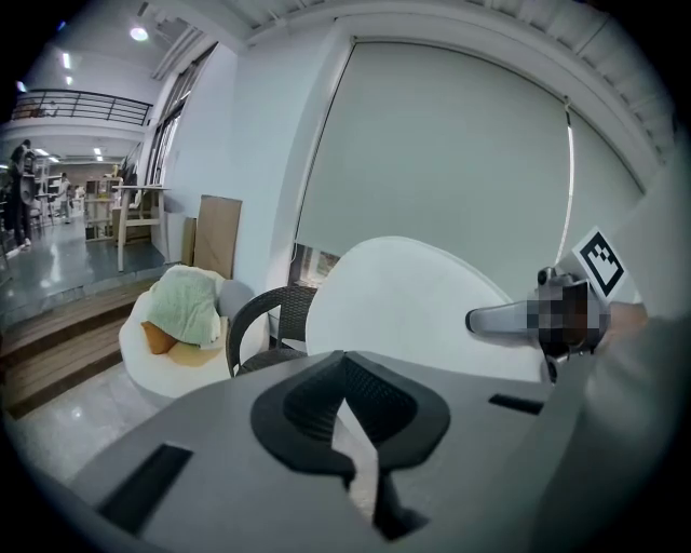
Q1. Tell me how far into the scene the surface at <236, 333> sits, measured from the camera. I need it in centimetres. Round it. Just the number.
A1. 57

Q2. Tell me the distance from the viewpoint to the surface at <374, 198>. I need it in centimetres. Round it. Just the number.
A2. 92

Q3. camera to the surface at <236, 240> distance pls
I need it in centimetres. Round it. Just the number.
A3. 107

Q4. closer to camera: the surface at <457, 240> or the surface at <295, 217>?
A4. surface at <457, 240>

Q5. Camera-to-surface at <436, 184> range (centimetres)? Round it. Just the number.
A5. 79

